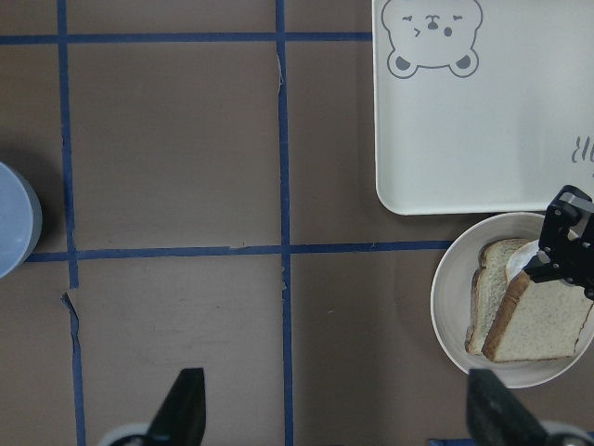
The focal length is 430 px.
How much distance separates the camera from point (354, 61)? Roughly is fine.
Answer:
around 49 cm
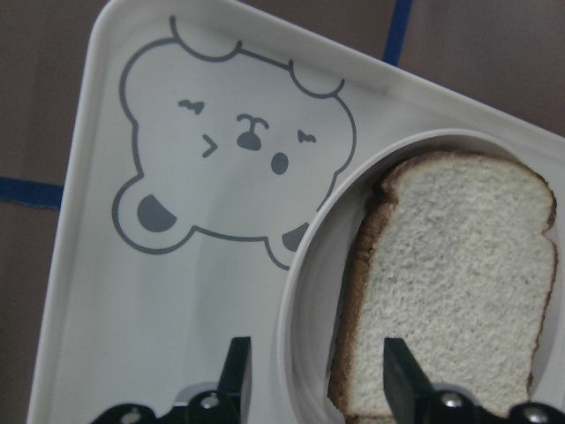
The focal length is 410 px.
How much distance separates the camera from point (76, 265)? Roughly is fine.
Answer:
around 17 cm
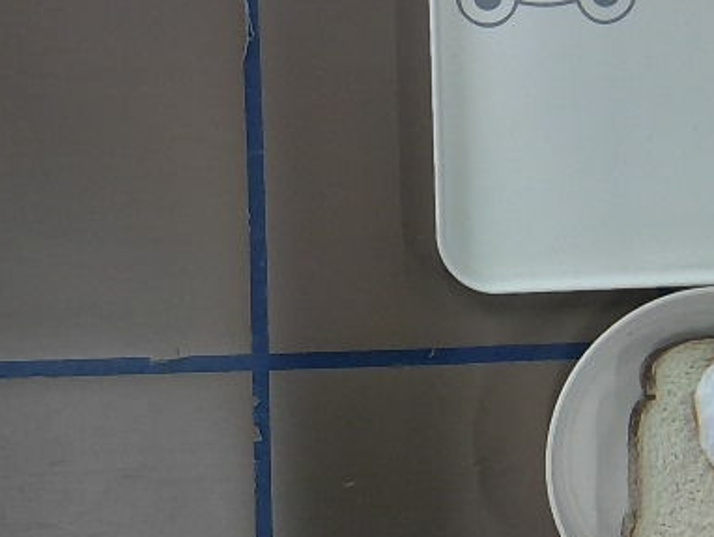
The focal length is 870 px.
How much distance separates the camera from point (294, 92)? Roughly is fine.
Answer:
around 50 cm
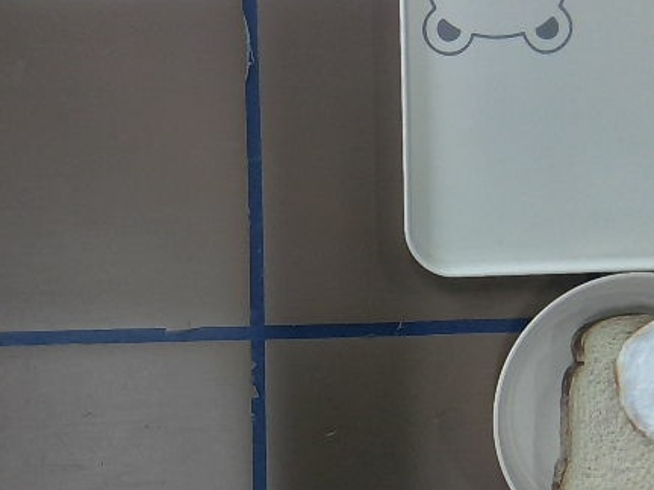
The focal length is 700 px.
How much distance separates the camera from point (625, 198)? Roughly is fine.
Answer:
around 52 cm
